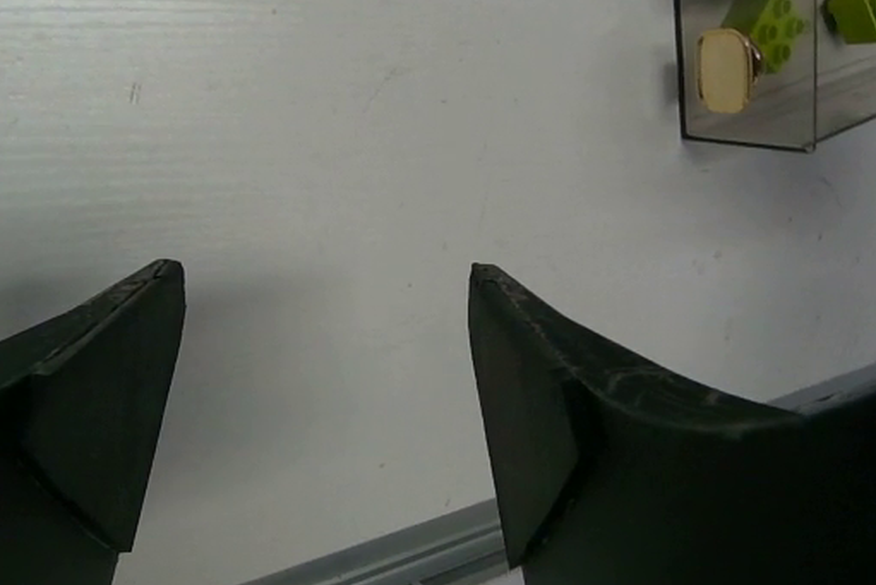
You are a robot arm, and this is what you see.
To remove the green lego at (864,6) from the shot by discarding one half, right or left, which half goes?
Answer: Right
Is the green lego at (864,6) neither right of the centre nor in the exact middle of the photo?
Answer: No
